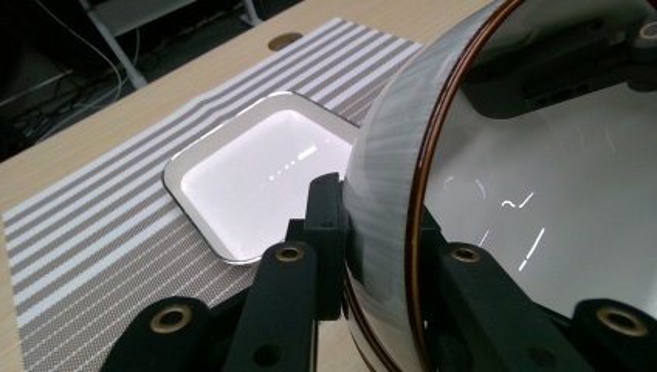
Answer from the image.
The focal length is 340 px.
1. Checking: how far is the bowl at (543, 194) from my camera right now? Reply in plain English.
Depth: 15.6 cm.
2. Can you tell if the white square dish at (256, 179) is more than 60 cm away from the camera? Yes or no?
No
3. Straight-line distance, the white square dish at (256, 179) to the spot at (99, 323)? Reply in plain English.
Around 15.3 cm.
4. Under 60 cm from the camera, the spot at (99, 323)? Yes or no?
Yes
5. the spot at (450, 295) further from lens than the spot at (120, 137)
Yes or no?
No
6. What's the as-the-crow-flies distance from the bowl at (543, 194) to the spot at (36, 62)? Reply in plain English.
About 233.2 cm apart.
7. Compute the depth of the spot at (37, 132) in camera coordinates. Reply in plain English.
163.9 cm, roughly.
